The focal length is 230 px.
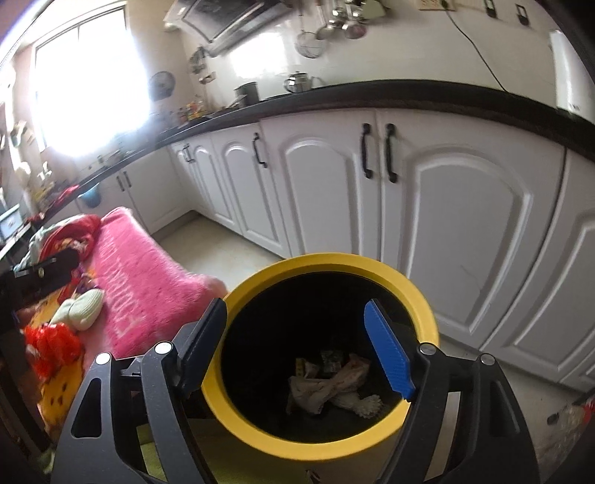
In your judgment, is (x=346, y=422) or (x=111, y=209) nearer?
(x=346, y=422)

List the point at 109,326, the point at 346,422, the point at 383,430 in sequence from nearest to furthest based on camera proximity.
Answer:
the point at 383,430 < the point at 109,326 < the point at 346,422

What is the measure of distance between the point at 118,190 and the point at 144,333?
1.64m

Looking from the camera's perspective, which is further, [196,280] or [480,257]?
[480,257]

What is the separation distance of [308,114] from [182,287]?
0.49 metres

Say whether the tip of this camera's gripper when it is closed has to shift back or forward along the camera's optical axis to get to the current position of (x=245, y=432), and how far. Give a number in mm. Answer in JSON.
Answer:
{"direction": "forward", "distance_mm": 25}

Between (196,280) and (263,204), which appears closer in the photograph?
(196,280)

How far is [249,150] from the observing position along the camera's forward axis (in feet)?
2.58

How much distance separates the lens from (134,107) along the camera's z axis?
148.7cm

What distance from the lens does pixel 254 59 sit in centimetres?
113.5

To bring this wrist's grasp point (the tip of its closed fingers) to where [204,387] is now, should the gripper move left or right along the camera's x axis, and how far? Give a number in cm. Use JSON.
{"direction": "left", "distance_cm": 9.9}

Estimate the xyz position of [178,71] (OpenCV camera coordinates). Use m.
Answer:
(-1.200, -1.764, 1.597)

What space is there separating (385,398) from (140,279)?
0.43 metres

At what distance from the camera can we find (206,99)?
163.4 centimetres

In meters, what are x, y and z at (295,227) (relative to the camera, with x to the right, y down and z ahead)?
(-0.001, -0.061, 0.841)

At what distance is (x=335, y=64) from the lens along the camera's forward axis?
2.816ft

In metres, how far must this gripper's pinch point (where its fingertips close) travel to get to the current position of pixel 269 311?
0.23

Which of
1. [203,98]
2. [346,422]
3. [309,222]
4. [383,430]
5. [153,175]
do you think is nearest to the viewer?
[383,430]

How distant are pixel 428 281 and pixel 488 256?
0.617 ft

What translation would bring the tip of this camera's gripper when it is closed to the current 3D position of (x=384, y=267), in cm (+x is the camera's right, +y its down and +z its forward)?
(11.9, -0.5, 16.3)

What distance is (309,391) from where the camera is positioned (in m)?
0.35

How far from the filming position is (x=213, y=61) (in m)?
1.39

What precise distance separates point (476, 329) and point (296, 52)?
57.96 inches

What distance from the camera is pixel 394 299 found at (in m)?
0.27

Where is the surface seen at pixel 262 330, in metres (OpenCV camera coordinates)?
(-0.053, 0.138, 0.345)

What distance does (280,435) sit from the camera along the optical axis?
0.573ft

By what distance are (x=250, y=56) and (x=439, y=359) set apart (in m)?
1.73
